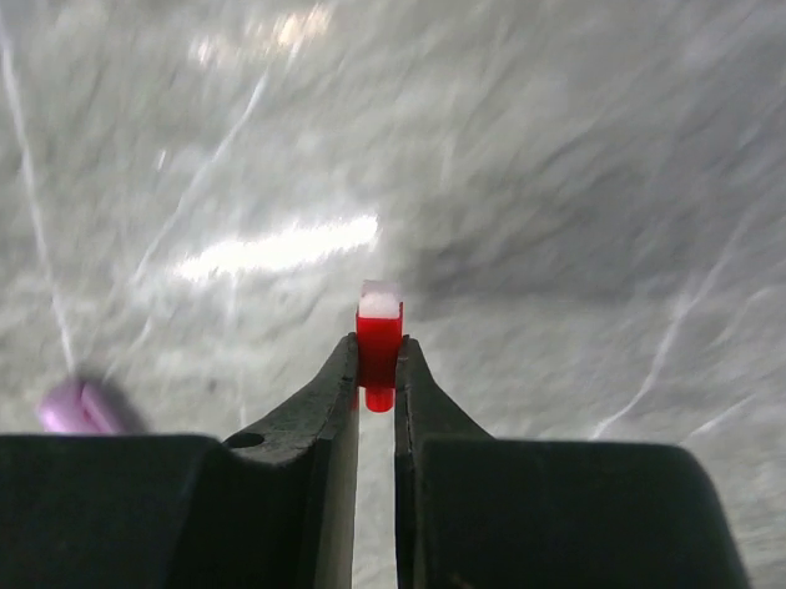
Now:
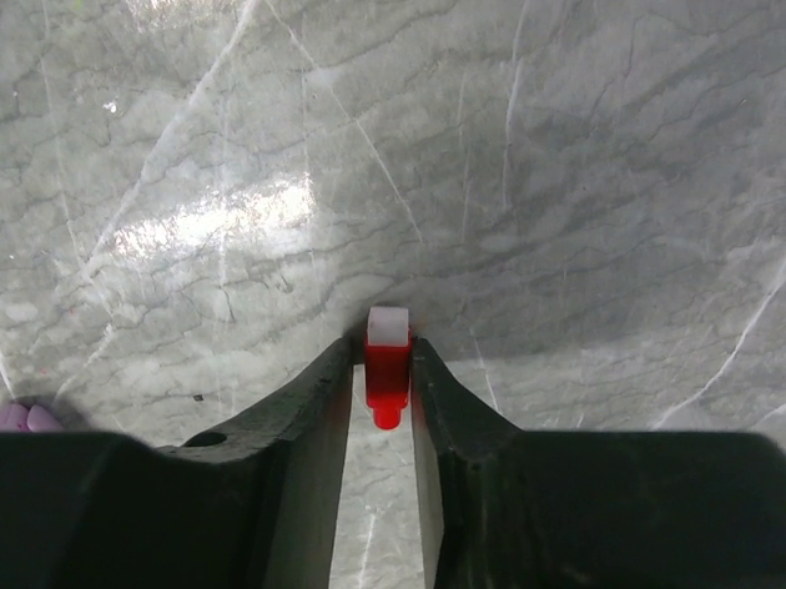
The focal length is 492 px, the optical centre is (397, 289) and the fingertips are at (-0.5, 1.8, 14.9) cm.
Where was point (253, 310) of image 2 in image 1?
[256, 314]
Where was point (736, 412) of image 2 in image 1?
[664, 427]
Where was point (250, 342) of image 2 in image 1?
[253, 339]
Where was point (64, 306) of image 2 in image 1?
[116, 303]
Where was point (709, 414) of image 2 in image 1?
[640, 427]
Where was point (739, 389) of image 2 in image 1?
[663, 406]
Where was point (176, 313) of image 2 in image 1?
[198, 313]
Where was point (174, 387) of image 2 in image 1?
[194, 374]
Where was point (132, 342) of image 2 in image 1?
[164, 335]
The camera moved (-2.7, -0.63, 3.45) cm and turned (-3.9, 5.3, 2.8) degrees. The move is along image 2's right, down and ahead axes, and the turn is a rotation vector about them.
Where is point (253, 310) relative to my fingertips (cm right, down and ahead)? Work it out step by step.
Match in image 1: (256, 314)
Lens distortion: small
Corrected for the turn = (256, 314) rotated by (3.9, -5.3, -2.8) degrees = (206, 289)
Disparity in x = 206 - 253 = -47 px
Pixels from centre = 206 - 397 = -191 px
Depth = (focal length * move right - pixels from centre * move ahead) / disparity = (492 * (-2.7) - (-191) * 3.45) / (-47) = (-1328.4 - (-658.95)) / (-47) = -669.45 / (-47) = 14.2 cm
Right of the camera = (x - centre x) * depth / focal length = (253 - 397) * 14.2 / 492 = -4.2 cm
Down from the camera = (y - centre y) * depth / focal length = (310 - 289) * 14.2 / 492 = 0.6 cm
From the fingertips = (right, down, depth) - fingertips = (-4.2, 0.6, 14.2) - (-0.5, 1.8, 14.9) = (-3.7, -1.2, -0.7) cm
Would the fingertips close on that exact spot? maybe
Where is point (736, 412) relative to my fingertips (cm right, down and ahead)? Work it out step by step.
Match in image 1: (664, 427)
Lens distortion: small
Corrected for the turn = (664, 427) rotated by (3.9, -5.3, -2.8) degrees = (609, 375)
Disparity in x = 609 - 736 = -127 px
Pixels from centre = 609 - 397 = 212 px
Depth = (focal length * move right - pixels from centre * move ahead) / disparity = (492 * (-2.7) - 212 * 3.45) / (-127) = (-1328.4 - 731.4) / (-127) = -2059.8 / (-127) = 16.2 cm
Right of the camera = (x - centre x) * depth / focal length = (736 - 397) * 16.2 / 492 = 11.2 cm
Down from the camera = (y - centre y) * depth / focal length = (412 - 289) * 16.2 / 492 = 4.0 cm
From the fingertips = (right, down, depth) - fingertips = (11.2, 4.0, 16.2) - (-0.5, 1.8, 14.9) = (11.7, 2.2, 1.3) cm
Would the fingertips close on that exact spot? no
